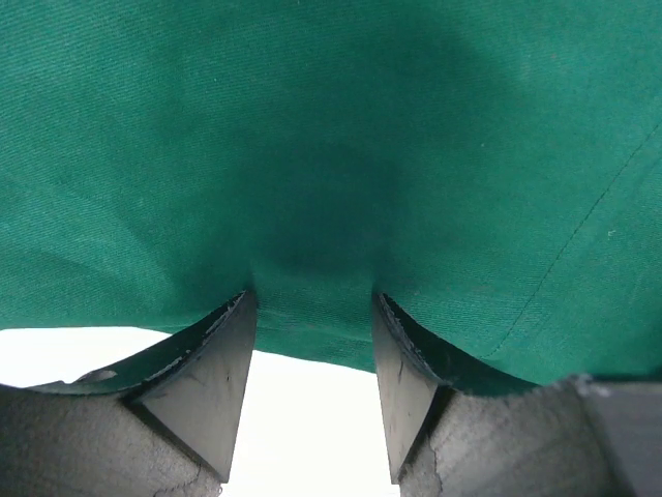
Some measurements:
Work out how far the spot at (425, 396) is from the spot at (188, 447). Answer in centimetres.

approx 4.8 cm

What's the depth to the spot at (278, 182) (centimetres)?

Somewhere near 11.7 cm.

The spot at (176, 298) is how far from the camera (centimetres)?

Estimated at 14.0 cm.

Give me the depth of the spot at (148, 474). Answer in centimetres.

Roughly 6.7 cm.

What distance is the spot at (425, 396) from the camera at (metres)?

0.068 m or so.

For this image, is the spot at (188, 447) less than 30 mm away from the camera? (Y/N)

N

